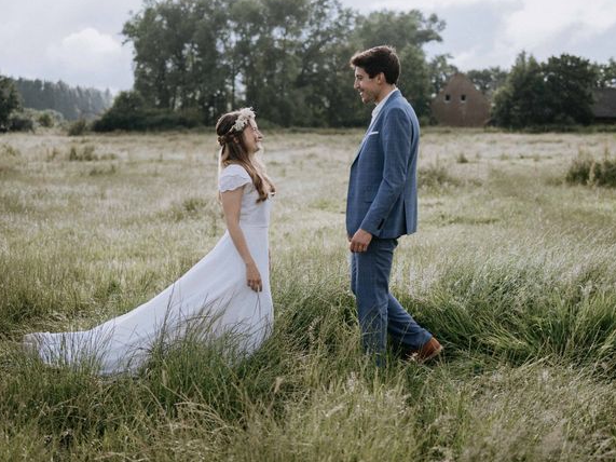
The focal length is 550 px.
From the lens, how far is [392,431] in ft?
8.39

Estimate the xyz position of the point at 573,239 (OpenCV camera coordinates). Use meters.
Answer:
(3.16, 0.10, 6.53)

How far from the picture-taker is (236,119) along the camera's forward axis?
4077 mm

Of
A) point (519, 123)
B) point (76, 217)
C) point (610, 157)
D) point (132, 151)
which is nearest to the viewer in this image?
point (76, 217)

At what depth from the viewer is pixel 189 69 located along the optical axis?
6343 cm

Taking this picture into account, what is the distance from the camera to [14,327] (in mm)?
4730

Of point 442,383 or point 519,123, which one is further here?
point 519,123

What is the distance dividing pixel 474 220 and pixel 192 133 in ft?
132

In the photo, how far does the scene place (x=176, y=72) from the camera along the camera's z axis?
6311 cm

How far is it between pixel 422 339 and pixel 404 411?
1398mm

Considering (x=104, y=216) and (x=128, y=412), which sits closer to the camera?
(x=128, y=412)

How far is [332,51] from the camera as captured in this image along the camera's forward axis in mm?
66013

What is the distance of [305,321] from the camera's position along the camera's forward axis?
444 cm

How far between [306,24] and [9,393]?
67904 millimetres

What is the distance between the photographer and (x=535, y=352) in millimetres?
4012

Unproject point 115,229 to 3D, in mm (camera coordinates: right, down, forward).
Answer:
(-3255, -28, 9215)

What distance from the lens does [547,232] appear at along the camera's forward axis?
6846 millimetres

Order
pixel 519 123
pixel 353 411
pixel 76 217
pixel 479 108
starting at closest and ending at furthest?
pixel 353 411 < pixel 76 217 < pixel 519 123 < pixel 479 108

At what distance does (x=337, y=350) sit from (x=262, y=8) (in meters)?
63.1

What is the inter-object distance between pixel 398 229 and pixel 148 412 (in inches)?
78.4

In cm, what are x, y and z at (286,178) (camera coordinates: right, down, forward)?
(-70, -170, 1769)

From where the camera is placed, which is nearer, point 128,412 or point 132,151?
point 128,412

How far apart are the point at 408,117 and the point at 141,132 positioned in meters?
50.7
